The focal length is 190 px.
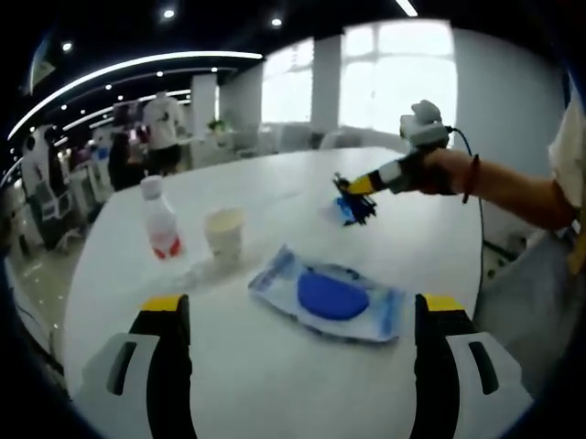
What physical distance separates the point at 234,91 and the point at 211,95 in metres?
0.75

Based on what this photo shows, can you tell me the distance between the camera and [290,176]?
79.4 cm

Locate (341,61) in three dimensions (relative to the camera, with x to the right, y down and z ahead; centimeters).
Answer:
(62.1, -235.5, 225.6)

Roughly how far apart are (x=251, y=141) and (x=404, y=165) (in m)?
2.99

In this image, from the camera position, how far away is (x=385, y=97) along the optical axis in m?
2.05

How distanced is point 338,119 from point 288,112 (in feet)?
4.18

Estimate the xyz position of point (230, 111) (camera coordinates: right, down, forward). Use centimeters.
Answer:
(-217.9, -321.2, 512.3)

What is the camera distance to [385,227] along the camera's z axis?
17.51 inches

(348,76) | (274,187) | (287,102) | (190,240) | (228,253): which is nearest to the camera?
(228,253)

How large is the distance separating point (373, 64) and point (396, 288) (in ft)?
9.55

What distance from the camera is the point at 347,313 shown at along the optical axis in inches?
8.78

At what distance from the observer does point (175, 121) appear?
1.91 m

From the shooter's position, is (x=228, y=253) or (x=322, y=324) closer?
(x=322, y=324)

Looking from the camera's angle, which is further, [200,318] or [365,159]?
[365,159]

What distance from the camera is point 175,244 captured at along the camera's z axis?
22.9cm

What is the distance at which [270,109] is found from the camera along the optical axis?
3.90m

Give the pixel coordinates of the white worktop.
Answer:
[275, 384]

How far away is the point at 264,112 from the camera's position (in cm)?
409.0
